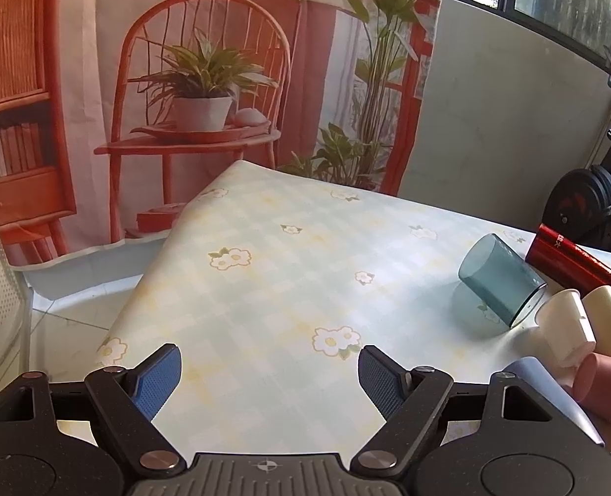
Looking at this photo, is pixel 278,467 or pixel 155,188 farther from where the picture was taken?
pixel 155,188
Which is at a greater distance from the camera, pixel 295,46 or pixel 208,460?
pixel 295,46
How long would a straight line from pixel 294,7 to pixel 155,188 be, in m?
0.539
